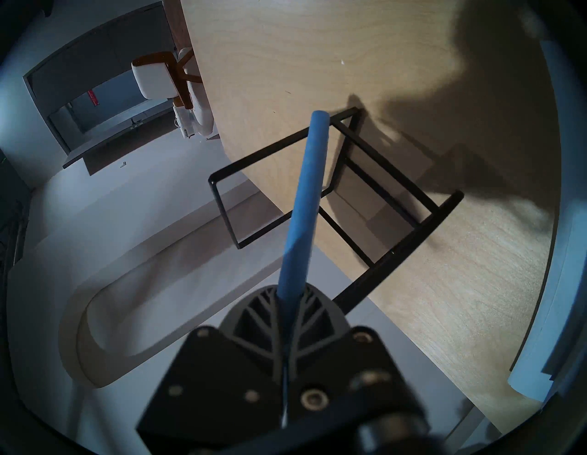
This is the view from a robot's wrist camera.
Depth estimate for point (x=176, y=67), please. In m, please. Digits only.
1.70
what is distance of point (x=473, y=347) to the camera
In m, please. Digits only.
0.20
ok so point (x=135, y=137) and point (x=484, y=258), which one is further away from the camera in this shot
point (x=135, y=137)
